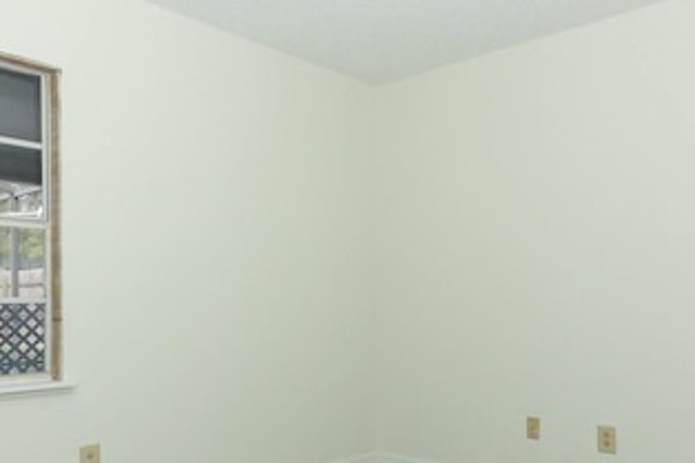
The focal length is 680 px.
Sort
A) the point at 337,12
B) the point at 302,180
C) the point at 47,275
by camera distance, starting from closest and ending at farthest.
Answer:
the point at 47,275
the point at 337,12
the point at 302,180

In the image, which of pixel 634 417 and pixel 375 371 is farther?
pixel 375 371

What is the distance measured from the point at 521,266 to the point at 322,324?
3.73 ft

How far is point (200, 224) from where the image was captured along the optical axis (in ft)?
10.6

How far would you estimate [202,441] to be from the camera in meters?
3.13

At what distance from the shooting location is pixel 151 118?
3.09m

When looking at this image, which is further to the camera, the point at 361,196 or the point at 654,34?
the point at 361,196

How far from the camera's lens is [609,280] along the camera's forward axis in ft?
10.4

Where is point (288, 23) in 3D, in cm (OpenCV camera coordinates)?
(-28, -97, 335)

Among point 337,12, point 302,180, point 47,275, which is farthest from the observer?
point 302,180

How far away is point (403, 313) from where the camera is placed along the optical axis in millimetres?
4008

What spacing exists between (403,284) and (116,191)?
179 centimetres

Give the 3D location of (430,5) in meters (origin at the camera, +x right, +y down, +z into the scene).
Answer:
(0.37, -0.99, 3.13)

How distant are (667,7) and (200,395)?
2.74 meters

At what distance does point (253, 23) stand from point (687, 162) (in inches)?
81.8

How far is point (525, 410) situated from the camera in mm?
3418

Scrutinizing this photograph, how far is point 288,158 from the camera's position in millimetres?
3717

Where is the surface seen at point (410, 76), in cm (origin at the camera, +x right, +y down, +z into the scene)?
(37, -89, 408)

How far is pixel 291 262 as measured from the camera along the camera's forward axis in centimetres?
367

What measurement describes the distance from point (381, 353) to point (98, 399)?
1.82m

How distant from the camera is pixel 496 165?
3.66 meters

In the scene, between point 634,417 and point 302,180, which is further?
point 302,180

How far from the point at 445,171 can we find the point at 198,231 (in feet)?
4.79
